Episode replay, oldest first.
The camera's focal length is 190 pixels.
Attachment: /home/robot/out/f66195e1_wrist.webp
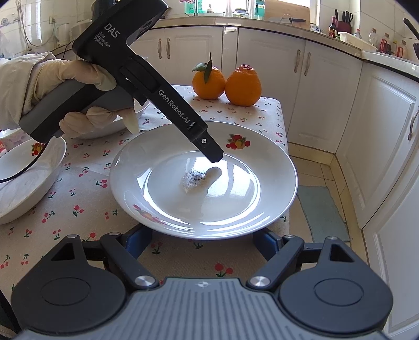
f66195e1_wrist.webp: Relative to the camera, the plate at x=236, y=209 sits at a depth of 16 centimetres.
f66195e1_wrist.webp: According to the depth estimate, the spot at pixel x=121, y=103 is 15 centimetres from the camera.
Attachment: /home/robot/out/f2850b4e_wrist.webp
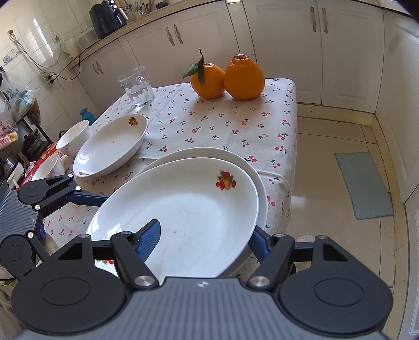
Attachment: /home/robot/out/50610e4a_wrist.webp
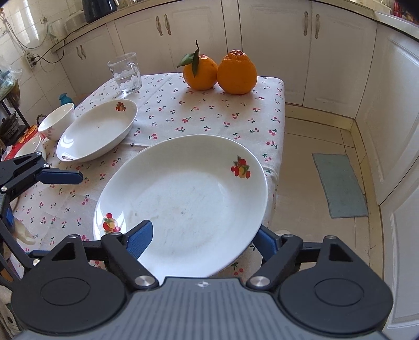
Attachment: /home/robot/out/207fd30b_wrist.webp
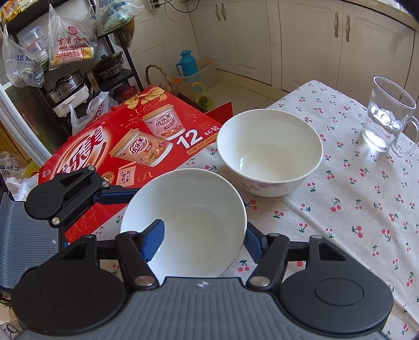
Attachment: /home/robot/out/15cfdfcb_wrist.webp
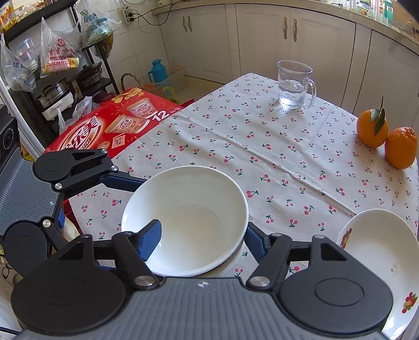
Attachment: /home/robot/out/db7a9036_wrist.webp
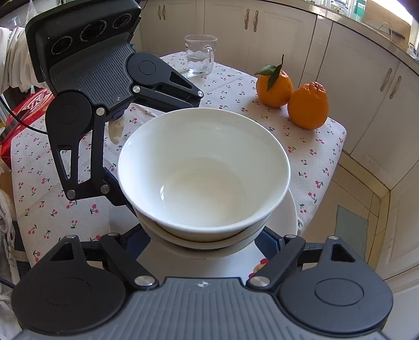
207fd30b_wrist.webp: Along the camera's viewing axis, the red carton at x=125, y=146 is 36 centimetres out.
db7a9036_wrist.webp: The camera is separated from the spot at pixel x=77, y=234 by 20 centimetres.
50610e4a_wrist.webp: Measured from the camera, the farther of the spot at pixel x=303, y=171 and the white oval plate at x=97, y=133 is the spot at pixel x=303, y=171.
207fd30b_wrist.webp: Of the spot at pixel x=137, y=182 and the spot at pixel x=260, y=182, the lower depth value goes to the spot at pixel x=260, y=182.
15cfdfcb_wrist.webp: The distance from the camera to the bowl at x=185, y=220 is 18 centimetres.
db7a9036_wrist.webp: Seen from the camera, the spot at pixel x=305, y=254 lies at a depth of 8 centimetres.
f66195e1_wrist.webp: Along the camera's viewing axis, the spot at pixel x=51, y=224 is 15 centimetres out.
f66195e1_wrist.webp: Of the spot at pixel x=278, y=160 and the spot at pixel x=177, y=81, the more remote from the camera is the spot at pixel x=177, y=81.
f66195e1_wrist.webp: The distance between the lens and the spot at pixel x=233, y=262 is 14 centimetres.
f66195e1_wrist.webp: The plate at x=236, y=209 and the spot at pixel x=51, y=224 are 18 centimetres apart.
